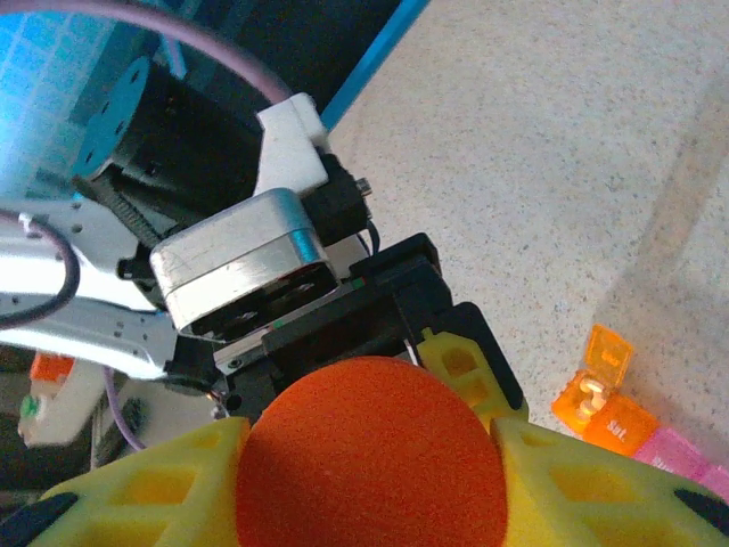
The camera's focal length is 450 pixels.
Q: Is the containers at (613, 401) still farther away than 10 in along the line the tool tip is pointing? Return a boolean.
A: False
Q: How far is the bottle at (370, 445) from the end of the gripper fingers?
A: Approximately 0.015 m.
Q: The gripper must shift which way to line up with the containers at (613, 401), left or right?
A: Right.
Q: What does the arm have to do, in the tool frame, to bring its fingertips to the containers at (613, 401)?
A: Right 0.161 m, down 0.130 m, forward 0.158 m.
